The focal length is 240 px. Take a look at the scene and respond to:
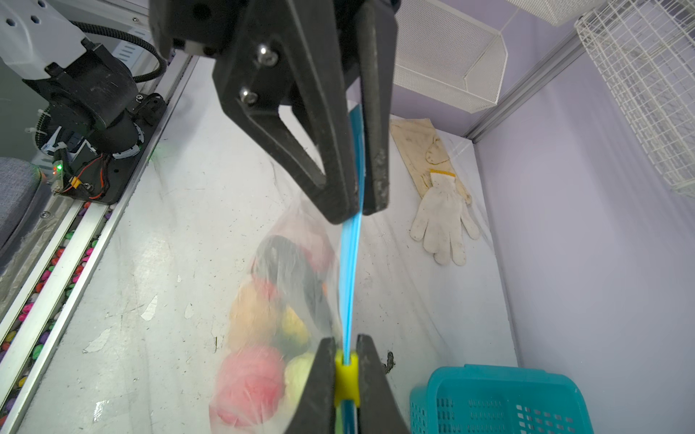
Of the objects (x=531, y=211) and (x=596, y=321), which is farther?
(x=531, y=211)

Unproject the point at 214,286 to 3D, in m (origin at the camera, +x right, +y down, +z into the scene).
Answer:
(-0.190, 0.106, 0.360)

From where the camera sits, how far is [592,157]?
0.443 metres

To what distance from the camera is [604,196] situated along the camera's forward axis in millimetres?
415

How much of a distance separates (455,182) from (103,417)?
2.260 ft

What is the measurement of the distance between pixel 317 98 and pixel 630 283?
1.759 ft

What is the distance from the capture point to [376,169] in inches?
3.82

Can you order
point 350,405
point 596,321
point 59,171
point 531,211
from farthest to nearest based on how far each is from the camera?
point 531,211 → point 596,321 → point 59,171 → point 350,405

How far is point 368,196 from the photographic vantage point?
10.1 cm

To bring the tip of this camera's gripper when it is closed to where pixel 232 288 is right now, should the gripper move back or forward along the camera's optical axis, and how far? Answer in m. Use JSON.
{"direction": "forward", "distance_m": 0.272}

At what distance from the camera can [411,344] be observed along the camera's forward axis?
0.416 metres

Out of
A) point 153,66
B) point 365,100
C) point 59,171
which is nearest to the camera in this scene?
point 365,100

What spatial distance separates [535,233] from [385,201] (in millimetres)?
563

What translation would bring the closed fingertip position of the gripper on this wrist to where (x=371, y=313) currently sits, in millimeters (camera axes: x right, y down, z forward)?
(50, 115, 322)

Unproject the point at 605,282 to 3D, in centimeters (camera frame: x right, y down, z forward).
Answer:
(41.9, 10.9, 38.9)

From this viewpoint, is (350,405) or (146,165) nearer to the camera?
(350,405)

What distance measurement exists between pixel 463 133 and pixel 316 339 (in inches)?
26.67

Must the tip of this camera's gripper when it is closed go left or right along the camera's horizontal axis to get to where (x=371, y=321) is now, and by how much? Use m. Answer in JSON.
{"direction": "right", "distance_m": 0.048}

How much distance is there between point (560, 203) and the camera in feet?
1.562

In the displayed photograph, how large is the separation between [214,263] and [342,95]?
36.5cm

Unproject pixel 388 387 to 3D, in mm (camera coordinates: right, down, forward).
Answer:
(13, 46, 68)

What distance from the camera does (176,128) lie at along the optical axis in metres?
0.437

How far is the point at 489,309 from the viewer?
49.1 cm

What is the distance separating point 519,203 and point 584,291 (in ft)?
0.668

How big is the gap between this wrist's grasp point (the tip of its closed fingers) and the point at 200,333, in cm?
32.6

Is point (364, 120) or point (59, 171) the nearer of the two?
point (364, 120)

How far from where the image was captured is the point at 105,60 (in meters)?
0.291
